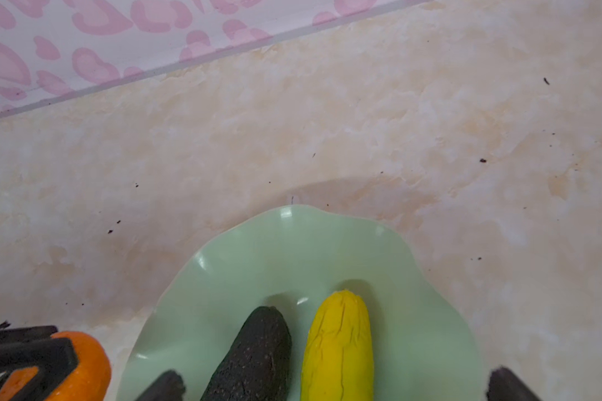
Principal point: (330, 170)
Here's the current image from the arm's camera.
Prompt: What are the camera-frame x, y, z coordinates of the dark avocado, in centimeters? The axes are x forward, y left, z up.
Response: (22.9, 5.4, -12.7)

